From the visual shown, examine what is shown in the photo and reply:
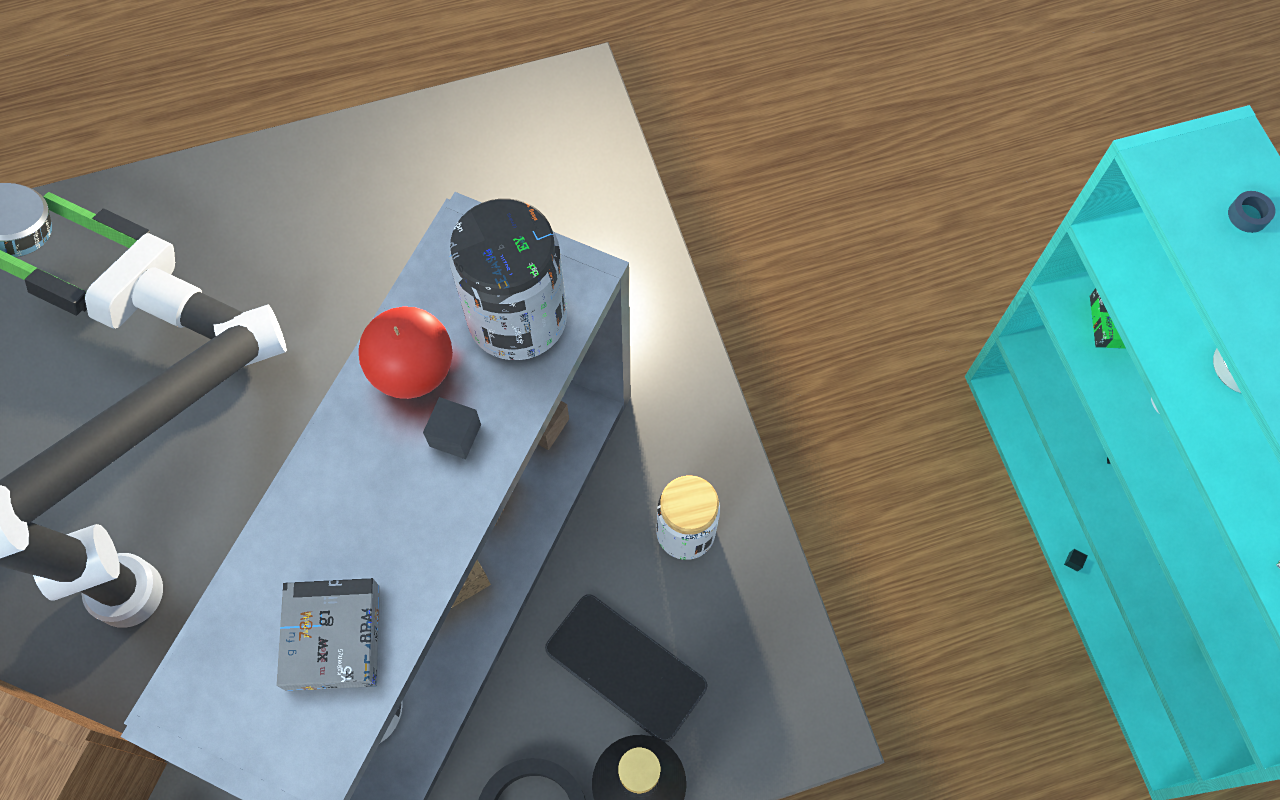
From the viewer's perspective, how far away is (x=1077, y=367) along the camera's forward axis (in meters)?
1.777

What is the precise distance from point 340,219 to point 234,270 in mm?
132

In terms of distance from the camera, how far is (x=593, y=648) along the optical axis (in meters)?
1.160

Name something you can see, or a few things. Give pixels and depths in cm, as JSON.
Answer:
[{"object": "phone", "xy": [626, 667], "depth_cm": 115.3}]

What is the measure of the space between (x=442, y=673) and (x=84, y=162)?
1.707 m

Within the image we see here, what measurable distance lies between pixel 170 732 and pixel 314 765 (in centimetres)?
10.9

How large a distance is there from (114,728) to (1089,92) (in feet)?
7.106

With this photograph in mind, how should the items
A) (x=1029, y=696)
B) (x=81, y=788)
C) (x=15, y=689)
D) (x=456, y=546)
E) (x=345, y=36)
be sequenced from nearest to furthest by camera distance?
(x=456, y=546) → (x=81, y=788) → (x=15, y=689) → (x=1029, y=696) → (x=345, y=36)

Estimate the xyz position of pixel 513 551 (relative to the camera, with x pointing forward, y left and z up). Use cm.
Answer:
(118.8, 12.8, -15.3)

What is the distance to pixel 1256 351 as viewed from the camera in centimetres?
138.7

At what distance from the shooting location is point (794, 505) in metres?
2.087

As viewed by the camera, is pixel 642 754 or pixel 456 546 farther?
pixel 456 546

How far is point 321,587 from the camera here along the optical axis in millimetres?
866

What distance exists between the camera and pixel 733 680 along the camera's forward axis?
1.156 meters

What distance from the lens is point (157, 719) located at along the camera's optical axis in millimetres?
855

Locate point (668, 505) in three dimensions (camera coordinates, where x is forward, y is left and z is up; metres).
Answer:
(1.121, -0.027, -0.101)

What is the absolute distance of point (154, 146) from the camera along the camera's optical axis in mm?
2380
